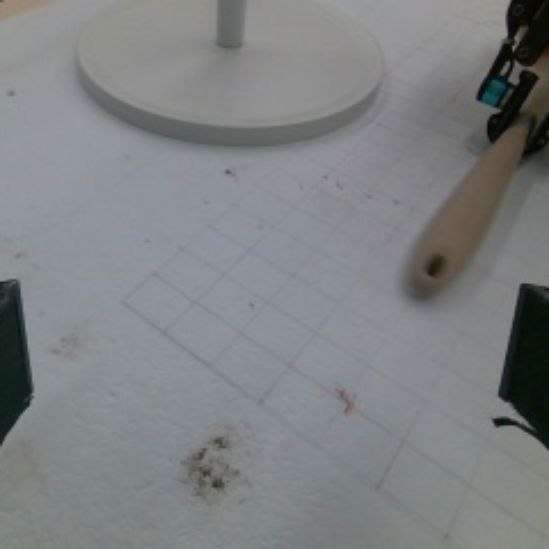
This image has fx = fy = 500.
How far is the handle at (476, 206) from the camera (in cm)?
23.9
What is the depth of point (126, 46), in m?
0.334
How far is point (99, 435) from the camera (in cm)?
17.0
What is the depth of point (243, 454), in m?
0.168
